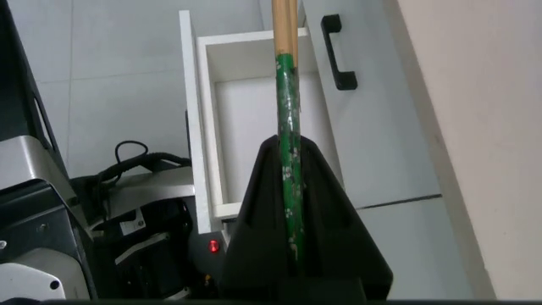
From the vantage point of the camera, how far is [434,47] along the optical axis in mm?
193

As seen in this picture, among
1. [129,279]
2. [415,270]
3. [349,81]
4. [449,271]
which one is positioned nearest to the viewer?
[449,271]

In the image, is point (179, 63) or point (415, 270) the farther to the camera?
point (179, 63)

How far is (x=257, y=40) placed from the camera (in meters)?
0.51

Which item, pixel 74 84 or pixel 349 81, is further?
pixel 74 84

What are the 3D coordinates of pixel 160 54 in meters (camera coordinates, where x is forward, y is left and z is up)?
(1.026, 0.404, 0.371)

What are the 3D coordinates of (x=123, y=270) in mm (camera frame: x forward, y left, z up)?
(643, 340, -275)

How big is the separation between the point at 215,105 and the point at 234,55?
0.345 ft

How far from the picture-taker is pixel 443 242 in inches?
7.85

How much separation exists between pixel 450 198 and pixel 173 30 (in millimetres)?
1123

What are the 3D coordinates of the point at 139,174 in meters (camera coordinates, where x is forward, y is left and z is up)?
(0.736, 0.346, -0.055)

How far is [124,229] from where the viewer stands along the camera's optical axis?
0.70 meters

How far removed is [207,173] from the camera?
16.74 inches

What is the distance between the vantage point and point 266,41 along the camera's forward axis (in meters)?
0.52

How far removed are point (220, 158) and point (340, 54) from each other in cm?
26.9

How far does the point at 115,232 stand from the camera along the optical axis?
0.69 m

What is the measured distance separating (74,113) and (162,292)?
71.7 cm

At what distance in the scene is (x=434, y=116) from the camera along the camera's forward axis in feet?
0.59

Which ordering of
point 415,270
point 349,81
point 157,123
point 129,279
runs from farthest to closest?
point 157,123, point 129,279, point 349,81, point 415,270

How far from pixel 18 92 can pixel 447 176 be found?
0.40 m

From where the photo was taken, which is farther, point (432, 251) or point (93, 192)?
point (93, 192)

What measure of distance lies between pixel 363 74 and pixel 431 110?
0.13 metres

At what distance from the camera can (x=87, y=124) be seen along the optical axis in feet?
3.16
